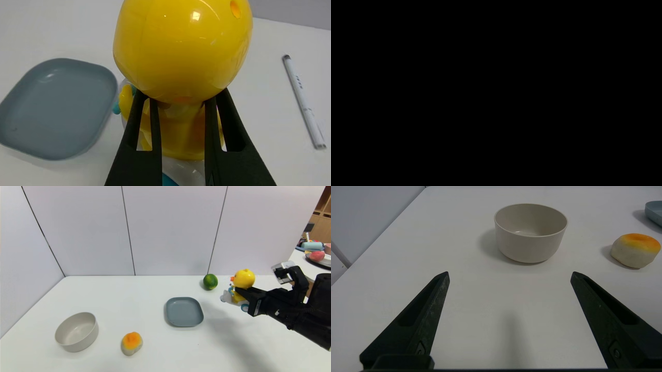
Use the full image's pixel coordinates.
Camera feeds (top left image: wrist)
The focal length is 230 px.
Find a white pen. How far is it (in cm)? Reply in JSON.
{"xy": [303, 102], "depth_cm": 28.9}
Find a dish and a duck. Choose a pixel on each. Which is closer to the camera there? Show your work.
Dish: at (54, 108), depth ≈ 29.7 cm
Duck: at (182, 31), depth ≈ 7.7 cm
Compare the depths: 7.7 < 29.7
Closer: duck
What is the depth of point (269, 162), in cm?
25.0
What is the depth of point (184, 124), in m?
0.116
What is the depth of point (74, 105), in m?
0.298
